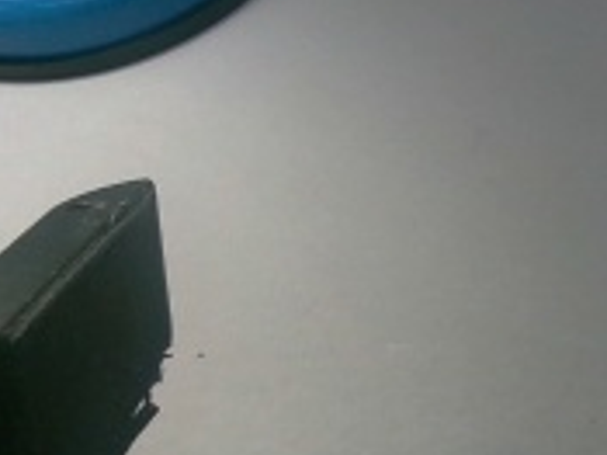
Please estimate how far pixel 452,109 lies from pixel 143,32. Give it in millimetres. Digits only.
86
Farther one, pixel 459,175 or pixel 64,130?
pixel 64,130
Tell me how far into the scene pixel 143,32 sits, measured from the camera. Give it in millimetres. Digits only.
210
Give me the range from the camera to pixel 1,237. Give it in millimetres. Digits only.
192
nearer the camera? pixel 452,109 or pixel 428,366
pixel 428,366
